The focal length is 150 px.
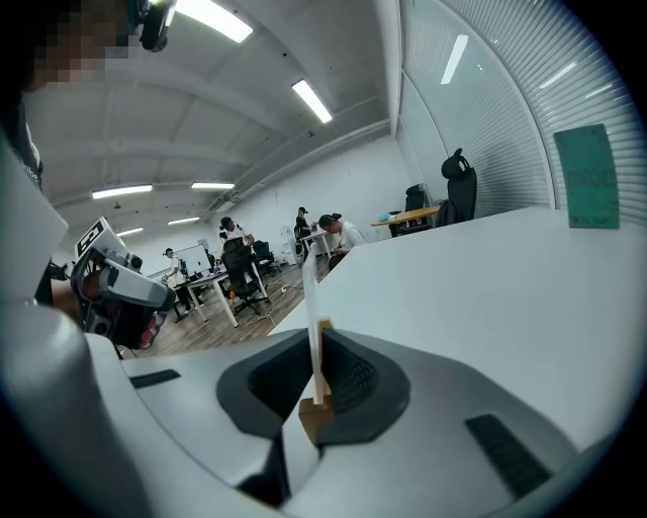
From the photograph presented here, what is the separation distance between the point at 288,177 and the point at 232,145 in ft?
6.519

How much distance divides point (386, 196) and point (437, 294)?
166.42 inches

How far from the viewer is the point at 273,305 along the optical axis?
2380 millimetres

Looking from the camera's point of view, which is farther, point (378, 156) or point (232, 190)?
point (232, 190)

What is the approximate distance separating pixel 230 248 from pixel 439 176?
3025mm

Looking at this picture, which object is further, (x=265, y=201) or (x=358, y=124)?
(x=265, y=201)

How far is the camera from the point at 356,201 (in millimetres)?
4138

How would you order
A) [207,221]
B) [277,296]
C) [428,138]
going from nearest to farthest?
[428,138], [277,296], [207,221]

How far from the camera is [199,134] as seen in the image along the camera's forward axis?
2329 mm

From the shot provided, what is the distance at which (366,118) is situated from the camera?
3.121 m

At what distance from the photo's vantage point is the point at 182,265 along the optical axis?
2.642 metres

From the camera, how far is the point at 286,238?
5.243 m

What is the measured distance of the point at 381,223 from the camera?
6.003 ft

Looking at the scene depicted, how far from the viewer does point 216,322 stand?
2241mm

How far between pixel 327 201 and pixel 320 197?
0.233m

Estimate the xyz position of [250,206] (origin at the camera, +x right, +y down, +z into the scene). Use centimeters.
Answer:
(-279.7, -191.9, 556.3)

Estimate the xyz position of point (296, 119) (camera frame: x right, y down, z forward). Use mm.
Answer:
(-644, -3572, 3214)

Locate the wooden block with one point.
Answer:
(315, 412)
